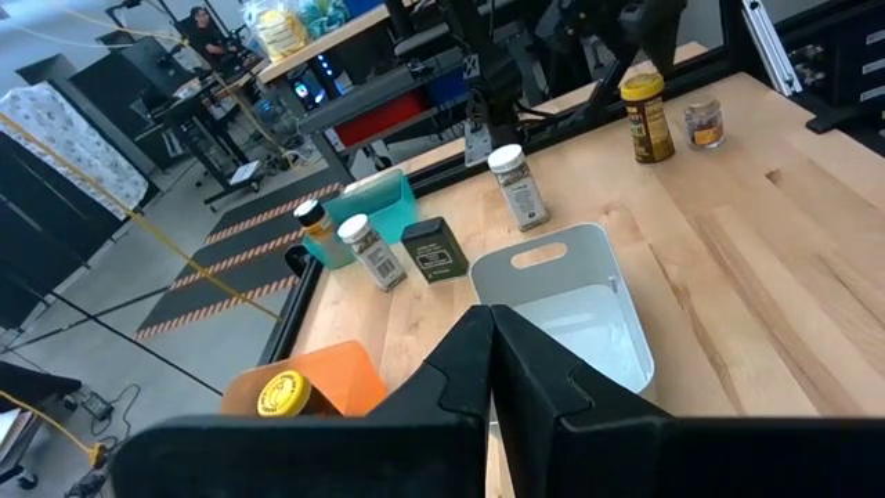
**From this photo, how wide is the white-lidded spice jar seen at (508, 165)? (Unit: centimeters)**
4.3

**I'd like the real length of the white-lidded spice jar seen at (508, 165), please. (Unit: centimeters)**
11.3

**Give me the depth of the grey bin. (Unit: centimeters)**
48.6

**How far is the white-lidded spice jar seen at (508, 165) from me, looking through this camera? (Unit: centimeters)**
54.4

